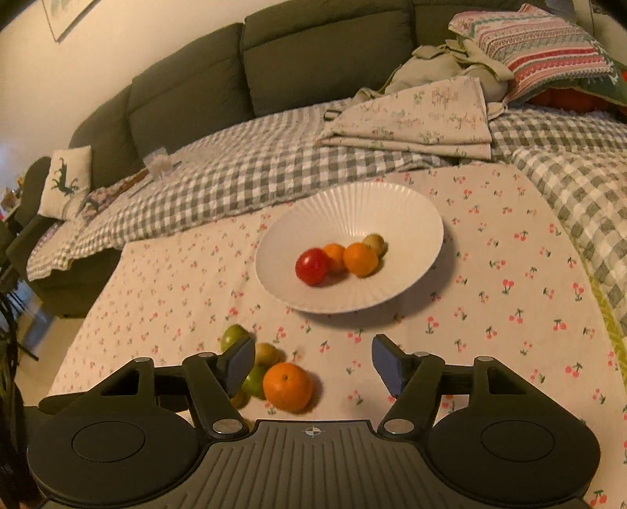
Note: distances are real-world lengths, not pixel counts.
The distance separating the spot at (318, 39) and the spot at (326, 376) is roughly 94.0 cm.
The distance separating the spot at (216, 155) and the spot at (279, 332) is roughly 53.2 cm.
The distance separating the spot at (362, 112) and the spot at (135, 328) is roughly 59.4 cm.
